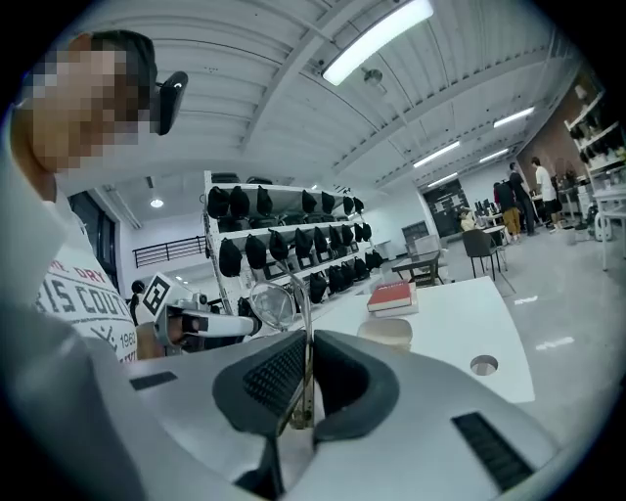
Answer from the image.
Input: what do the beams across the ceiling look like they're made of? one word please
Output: metal
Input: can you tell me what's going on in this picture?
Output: a fisheye view from a gripper shows a person with a blurred face beside a white table, with racks of black bags and a few people standing in the background of a large room.
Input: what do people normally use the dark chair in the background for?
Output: it's used for sitting on.
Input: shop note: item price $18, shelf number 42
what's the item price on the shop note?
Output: 18 dollars
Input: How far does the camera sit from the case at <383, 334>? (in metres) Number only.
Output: 0.39
